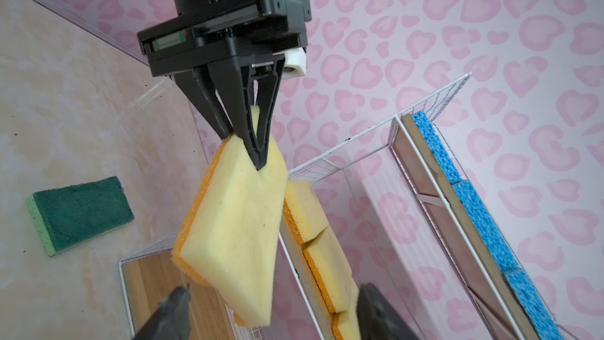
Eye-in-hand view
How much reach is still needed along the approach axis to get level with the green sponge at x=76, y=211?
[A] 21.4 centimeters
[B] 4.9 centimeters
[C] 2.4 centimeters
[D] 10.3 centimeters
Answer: [A]
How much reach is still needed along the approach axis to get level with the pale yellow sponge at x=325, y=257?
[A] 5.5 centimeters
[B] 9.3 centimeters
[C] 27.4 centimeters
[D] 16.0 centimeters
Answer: [D]
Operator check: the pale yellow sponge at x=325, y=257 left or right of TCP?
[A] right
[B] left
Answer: [A]
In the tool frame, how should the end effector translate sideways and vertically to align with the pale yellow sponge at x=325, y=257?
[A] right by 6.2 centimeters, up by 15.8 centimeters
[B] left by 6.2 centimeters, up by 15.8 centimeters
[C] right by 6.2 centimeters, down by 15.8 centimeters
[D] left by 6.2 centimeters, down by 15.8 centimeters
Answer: [C]
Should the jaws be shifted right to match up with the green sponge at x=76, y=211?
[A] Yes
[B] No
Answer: [B]
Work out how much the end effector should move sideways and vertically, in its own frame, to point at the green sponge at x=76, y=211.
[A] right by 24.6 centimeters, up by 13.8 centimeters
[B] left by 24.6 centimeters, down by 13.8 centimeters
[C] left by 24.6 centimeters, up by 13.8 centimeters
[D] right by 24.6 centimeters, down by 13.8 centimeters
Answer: [B]
